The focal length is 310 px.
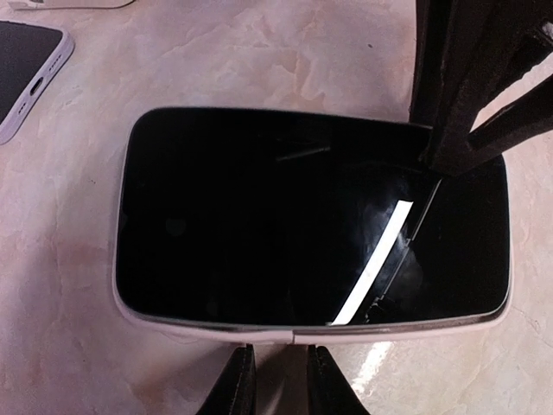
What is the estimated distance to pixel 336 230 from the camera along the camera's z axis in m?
0.102

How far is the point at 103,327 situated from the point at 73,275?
0.024 m

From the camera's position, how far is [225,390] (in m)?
0.066

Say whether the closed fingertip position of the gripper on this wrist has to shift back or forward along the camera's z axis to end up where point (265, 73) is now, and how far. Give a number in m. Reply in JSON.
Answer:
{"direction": "forward", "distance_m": 0.033}

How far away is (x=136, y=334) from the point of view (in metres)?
0.097

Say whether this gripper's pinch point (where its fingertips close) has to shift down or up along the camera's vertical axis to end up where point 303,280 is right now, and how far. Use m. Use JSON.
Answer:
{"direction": "up", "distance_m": 0.027}

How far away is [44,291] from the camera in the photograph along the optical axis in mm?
98

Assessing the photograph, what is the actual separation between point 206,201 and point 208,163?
14 mm

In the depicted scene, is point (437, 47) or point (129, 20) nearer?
point (437, 47)

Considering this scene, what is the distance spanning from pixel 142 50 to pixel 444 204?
0.156m

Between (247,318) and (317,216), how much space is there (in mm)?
41

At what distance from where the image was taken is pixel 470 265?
0.100m

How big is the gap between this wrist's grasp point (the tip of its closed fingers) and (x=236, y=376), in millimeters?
26

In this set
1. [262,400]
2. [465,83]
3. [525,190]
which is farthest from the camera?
[525,190]

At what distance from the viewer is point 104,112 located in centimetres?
12.0

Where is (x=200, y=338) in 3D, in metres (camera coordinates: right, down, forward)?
(-0.027, 0.045, 0.098)

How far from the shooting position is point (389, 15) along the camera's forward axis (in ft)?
0.472

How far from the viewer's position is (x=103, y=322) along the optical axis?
0.097 metres

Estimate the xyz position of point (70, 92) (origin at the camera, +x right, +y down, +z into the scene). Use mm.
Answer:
(-106, -59, 123)

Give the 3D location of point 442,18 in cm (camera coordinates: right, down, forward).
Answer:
(4.8, -5.4, 6.7)

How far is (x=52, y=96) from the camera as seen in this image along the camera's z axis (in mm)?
123

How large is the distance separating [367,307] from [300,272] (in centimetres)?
2.6

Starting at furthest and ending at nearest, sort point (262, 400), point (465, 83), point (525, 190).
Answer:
point (525, 190), point (262, 400), point (465, 83)

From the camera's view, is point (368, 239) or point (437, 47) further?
point (368, 239)

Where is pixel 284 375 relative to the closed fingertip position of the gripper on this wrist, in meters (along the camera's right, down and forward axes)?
(0.001, 0.008, 0.001)

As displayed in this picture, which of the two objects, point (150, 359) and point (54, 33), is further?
point (54, 33)

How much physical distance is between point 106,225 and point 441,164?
13.0cm
